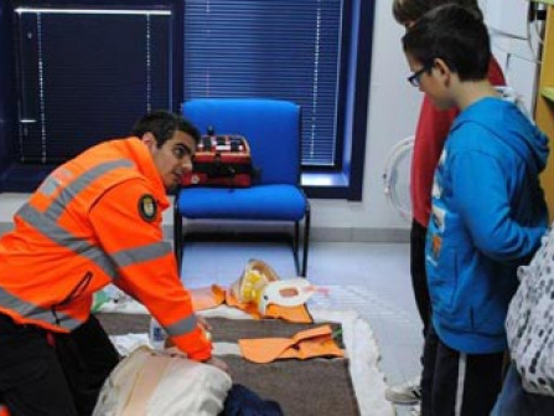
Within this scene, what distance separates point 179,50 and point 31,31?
2.44 ft

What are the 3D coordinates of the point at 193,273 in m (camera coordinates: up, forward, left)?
(-0.30, 4.01, 0.38)

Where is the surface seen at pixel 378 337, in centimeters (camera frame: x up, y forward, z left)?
(-49, 340, -39)

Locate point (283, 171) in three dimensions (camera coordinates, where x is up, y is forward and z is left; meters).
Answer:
(0.17, 4.09, -0.03)

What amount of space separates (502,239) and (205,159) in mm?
2270

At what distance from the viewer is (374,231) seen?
14.9ft

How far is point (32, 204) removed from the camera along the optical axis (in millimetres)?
2086

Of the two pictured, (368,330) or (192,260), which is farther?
(192,260)

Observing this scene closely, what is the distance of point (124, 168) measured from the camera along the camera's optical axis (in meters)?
2.02

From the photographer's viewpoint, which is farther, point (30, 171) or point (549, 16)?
point (30, 171)

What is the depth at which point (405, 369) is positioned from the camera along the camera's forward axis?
3136mm

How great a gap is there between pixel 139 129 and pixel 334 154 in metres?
2.61

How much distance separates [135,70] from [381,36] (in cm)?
122

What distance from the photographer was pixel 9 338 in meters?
2.09

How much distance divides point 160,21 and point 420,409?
2.51m

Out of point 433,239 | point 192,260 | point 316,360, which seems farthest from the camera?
point 192,260

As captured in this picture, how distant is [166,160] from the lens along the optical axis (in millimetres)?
2121

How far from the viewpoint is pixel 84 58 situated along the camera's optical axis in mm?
4381

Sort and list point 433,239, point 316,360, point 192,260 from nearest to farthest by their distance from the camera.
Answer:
point 433,239 → point 316,360 → point 192,260

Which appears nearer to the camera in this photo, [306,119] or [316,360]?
[316,360]

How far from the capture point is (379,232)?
4.55m

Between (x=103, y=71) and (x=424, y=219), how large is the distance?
2430 mm

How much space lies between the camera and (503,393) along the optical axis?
1.69 m
